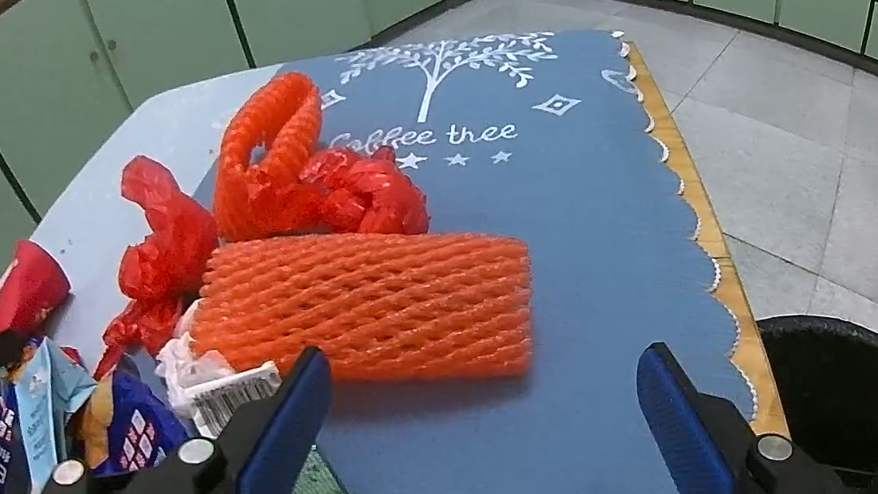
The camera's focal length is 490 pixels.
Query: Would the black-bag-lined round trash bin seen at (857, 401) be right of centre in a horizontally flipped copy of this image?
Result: no
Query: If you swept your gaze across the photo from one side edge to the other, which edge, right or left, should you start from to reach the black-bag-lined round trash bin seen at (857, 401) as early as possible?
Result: right
